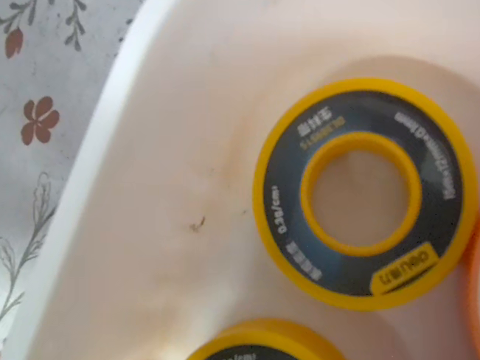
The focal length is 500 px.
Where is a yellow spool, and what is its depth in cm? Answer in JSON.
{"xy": [374, 116], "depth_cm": 12.5}
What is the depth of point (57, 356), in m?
0.102
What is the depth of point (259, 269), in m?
0.144
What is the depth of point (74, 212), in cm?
9.5
